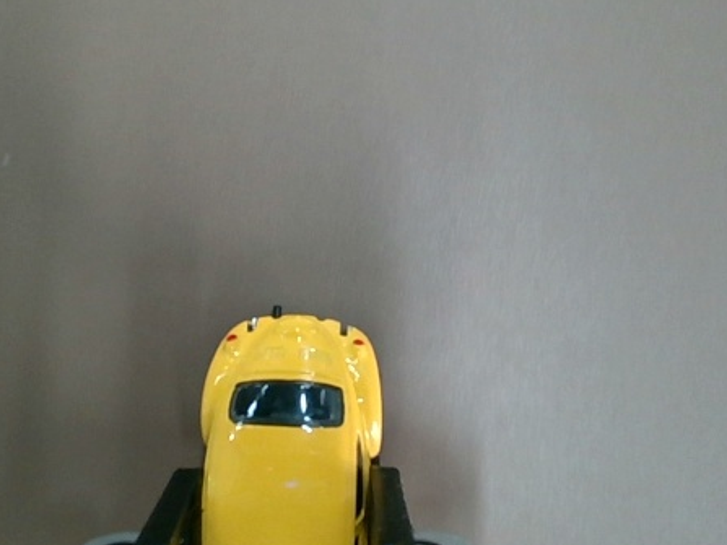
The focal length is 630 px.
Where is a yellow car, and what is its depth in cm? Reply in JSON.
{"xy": [291, 410], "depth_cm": 13.7}
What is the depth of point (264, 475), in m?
0.133
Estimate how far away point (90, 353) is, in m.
0.175
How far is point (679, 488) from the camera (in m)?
0.165
